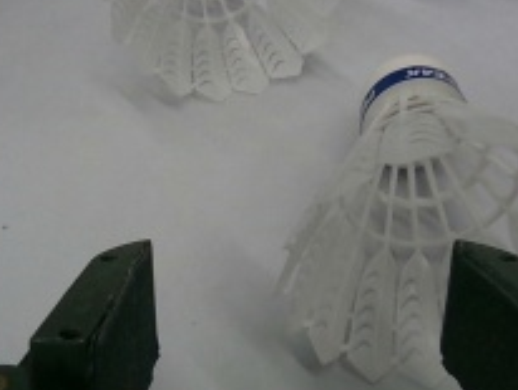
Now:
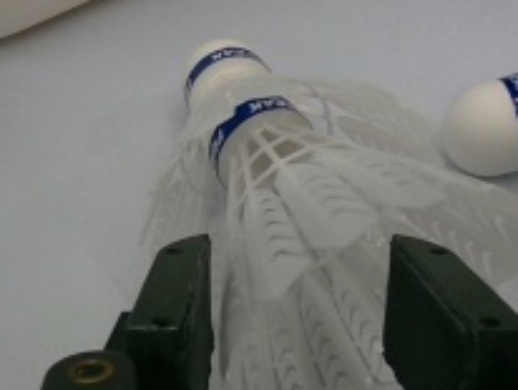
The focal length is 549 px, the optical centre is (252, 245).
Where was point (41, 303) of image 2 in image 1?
[73, 92]
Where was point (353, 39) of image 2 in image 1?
out of view
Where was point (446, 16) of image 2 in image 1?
out of view
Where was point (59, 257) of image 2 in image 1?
[83, 63]
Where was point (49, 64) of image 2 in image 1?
out of view
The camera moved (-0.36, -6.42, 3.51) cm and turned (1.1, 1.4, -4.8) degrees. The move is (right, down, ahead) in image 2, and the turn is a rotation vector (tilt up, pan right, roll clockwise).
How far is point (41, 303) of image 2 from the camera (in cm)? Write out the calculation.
Same point in image 1: (73, 92)
Lens distortion: small
Corrected for the turn = (73, 92) rotated by (-1.1, -1.4, 4.8) degrees = (72, 87)
Disparity in y = 87 - 303 = -216 px
Pixels from centre = 87 - 245 = -158 px
Depth = (focal length × move down - pixels from centre × move ahead) / disparity = (549 × (-6.42) - (-158) × 3.51) / (-216) = (-3524.58 - (-554.58)) / (-216) = -2970 / (-216) = 13.8 cm
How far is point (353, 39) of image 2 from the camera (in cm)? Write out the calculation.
Same point in image 1: out of view, so can't triangulate
Estimated depth ≈ 19.1 cm
